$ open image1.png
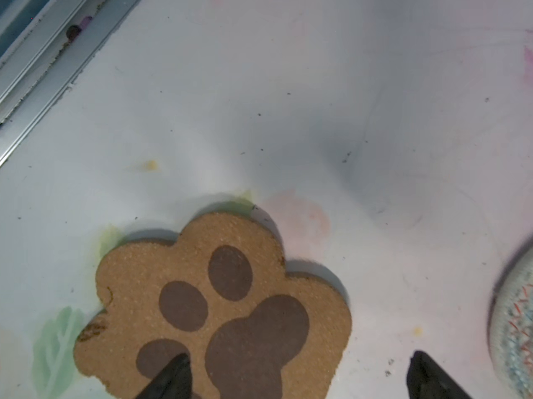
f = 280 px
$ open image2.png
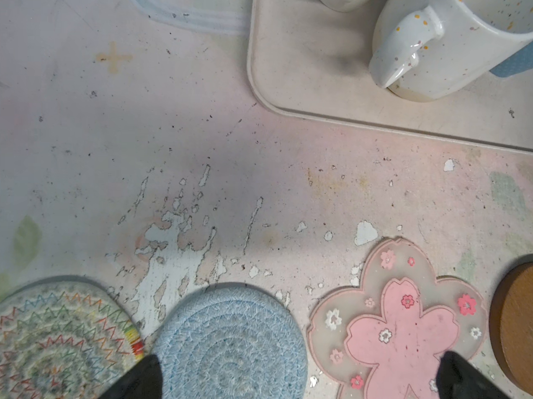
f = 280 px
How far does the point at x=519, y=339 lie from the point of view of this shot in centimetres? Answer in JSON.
{"estimate_cm": 21.4}
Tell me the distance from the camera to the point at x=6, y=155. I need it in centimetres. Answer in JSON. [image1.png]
{"estimate_cm": 13.9}
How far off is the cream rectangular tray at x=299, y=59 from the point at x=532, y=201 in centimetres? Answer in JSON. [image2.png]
{"estimate_cm": 25.5}
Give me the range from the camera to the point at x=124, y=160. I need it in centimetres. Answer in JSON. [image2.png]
{"estimate_cm": 21.9}
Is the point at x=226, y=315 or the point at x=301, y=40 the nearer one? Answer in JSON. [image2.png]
{"estimate": "point at x=226, y=315"}
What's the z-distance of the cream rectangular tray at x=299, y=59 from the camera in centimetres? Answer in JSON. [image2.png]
{"estimate_cm": 23.6}
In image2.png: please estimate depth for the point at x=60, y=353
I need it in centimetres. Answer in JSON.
{"estimate_cm": 19.9}
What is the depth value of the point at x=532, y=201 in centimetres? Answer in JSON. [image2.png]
{"estimate_cm": 24.2}
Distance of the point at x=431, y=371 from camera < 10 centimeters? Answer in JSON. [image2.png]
{"estimate": false}
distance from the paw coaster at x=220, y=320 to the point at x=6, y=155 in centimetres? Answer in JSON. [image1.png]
{"estimate_cm": 11.7}
